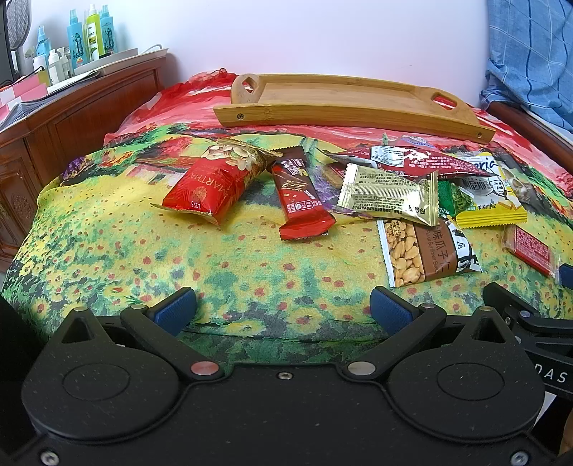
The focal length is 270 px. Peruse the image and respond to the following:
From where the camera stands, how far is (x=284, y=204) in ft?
0.586

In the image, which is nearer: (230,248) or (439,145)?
(230,248)

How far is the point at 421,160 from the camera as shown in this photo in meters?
0.190

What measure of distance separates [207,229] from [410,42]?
0.750m

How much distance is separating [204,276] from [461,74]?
2.841 feet

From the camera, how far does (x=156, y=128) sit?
34.9cm

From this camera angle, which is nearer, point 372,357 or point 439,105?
point 372,357

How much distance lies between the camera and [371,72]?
0.632 metres

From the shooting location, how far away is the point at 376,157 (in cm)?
20.0

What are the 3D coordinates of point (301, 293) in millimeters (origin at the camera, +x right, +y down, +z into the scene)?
(10, 39, 149)

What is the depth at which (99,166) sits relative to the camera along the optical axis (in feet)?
0.905

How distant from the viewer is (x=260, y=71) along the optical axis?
0.657 m

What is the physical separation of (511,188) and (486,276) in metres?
0.093

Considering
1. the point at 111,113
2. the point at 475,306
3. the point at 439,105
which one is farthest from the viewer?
the point at 111,113

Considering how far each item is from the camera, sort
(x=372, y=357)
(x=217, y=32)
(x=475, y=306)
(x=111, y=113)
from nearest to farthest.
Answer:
1. (x=372, y=357)
2. (x=475, y=306)
3. (x=111, y=113)
4. (x=217, y=32)

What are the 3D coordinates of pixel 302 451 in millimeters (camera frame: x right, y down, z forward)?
(3, 41, 36)

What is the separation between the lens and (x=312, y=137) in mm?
272

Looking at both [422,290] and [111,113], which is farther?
[111,113]

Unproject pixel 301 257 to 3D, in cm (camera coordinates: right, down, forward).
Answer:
(1.0, 1.9, 16.5)

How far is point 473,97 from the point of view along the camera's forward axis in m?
0.615

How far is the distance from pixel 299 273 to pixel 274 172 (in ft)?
0.280

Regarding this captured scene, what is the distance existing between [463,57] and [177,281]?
891 millimetres

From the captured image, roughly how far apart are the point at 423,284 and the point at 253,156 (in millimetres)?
147
